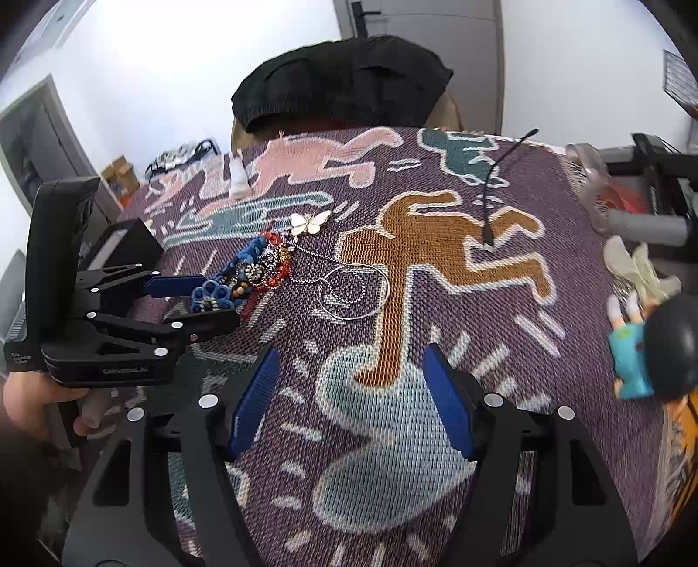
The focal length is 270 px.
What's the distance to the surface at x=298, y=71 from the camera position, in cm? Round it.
44 cm
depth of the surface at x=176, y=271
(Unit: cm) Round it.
25 cm
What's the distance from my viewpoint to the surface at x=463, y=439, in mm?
62 mm
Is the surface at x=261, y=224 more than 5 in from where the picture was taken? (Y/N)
Y
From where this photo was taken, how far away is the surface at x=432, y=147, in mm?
296 mm
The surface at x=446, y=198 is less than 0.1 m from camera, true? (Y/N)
N
